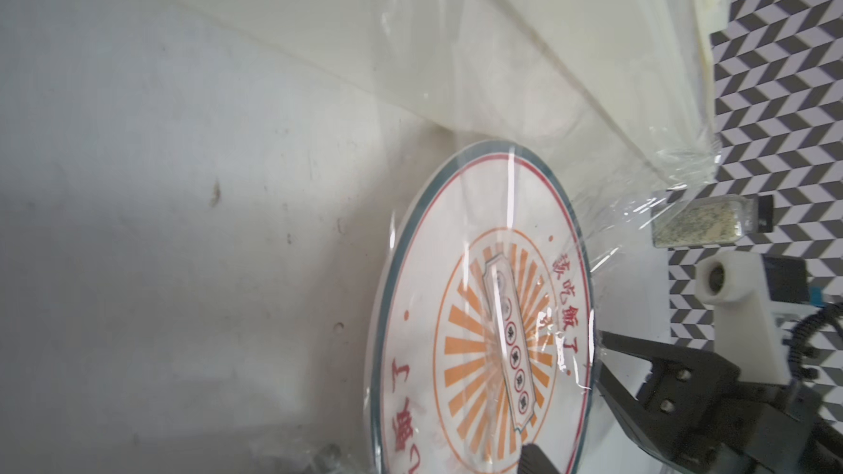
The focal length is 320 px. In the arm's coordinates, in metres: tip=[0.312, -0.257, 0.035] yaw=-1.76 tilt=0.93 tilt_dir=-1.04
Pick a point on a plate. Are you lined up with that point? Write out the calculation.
Plate: pixel (479, 350)
Where the gripper would land if lowered vertically: (375, 430)
Offset right in the picture: about 0.063 m
Offset up in the picture: about 0.015 m
Picture right, in the arm's axes = (cos(yaw), sin(yaw)) = (cos(-1.76), sin(-1.76)) = (-0.188, -0.982)
Picture up, in the arm's axes = (-sin(yaw), cos(yaw)) = (0.982, -0.188)
Move = offset right * picture right + offset up * picture up = 0.063 * (-0.188, -0.982) + 0.015 * (0.982, -0.188) = (0.003, -0.065) m
New position = tip + move = (0.312, -0.257) + (0.003, -0.065) = (0.315, -0.322) m
Length of the move = sqrt(0.003^2 + (-0.065)^2) = 0.065 m
Lined up (within 0.02 m)? 0.065 >= 0.02, so no
